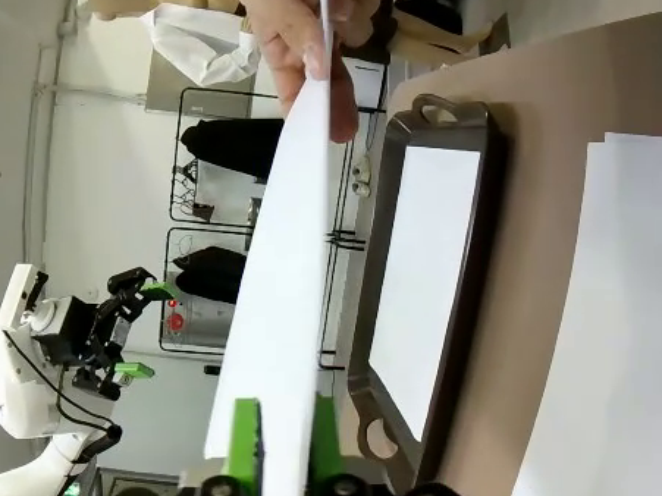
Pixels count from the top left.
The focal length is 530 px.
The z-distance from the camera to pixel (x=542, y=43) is 15 inches.
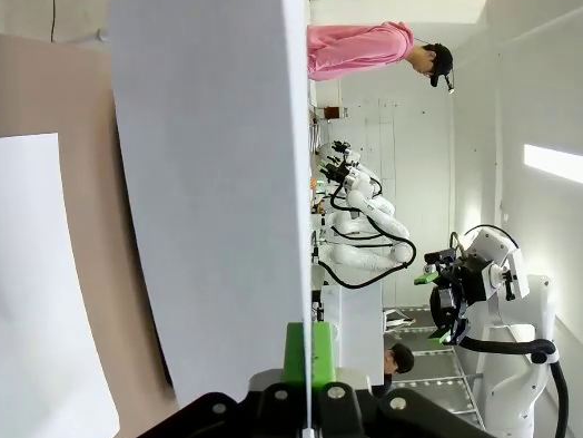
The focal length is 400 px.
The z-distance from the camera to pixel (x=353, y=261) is 86 inches.
